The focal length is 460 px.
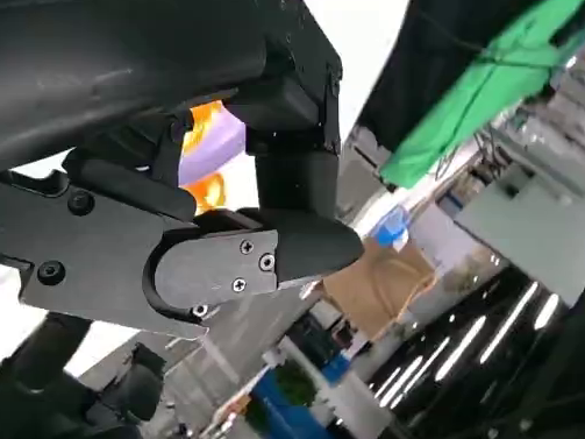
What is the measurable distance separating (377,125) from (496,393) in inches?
181.29

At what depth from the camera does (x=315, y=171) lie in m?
0.126

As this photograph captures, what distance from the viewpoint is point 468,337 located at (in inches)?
218.04

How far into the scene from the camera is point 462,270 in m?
6.275

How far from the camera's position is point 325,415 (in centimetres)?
623.8

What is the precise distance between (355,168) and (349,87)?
44.6 centimetres

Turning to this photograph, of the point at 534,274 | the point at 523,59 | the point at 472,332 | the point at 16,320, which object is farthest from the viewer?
the point at 472,332

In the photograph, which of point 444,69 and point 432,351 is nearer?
point 444,69

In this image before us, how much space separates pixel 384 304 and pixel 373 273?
9.8cm

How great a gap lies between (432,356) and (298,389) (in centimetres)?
182.9

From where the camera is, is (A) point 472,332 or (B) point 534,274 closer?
(B) point 534,274

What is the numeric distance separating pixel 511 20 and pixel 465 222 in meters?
0.685

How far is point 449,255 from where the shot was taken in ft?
20.650

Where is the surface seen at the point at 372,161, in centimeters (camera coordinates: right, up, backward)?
(17.1, 12.6, -98.9)

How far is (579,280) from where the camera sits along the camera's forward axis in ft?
3.814

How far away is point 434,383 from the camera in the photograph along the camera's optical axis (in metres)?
5.544

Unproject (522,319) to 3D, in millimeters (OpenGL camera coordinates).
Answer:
(2474, -1078, -5061)

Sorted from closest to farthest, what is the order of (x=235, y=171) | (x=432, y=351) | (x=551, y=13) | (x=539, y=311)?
(x=235, y=171)
(x=551, y=13)
(x=539, y=311)
(x=432, y=351)

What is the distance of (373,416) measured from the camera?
20.542ft

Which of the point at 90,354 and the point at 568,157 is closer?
the point at 90,354

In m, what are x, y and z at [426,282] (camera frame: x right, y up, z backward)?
(0.406, -0.191, -1.425)

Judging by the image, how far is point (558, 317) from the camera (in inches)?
178.86

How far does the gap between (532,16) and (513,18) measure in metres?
0.025
